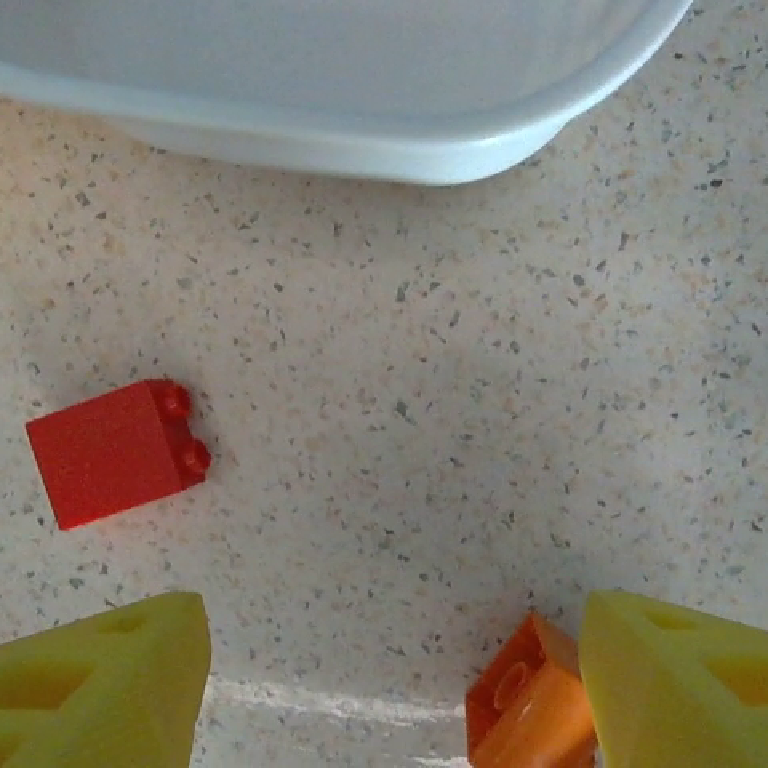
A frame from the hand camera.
1. left/right + up/down from the gripper's centerline to the white tray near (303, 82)
a: right by 0.9 in, then down by 2.8 in b: left by 0.9 in, then down by 2.8 in c: right by 0.9 in, then up by 2.8 in d: left by 0.9 in, then up by 2.8 in
d
2. Check: the orange brick near (528, 704) lies to the left of the end effector?
a: No b: Yes
a
3. Tell me whether the red brick near (114, 453) is left or right of the end effector.
a: right b: left
b
4. Compute the distance along the gripper's forward axis from the finger tips to the orange brick near (528, 704).
a: 1.1 in b: 1.9 in
a
5. Tool tip moves 3.8 in along its heading. Still short of the red brick near (114, 453) afterwards?
a: Yes b: No
b
6. How far should I advance the hand so its fingertips are level with the white tray?
a: 3.0 in b: 4.9 in
b
7. Hand frame: the orange brick near (528, 704)'s up/down offset from the tool axis?
a: up by 2.2 in b: down by 2.2 in
b
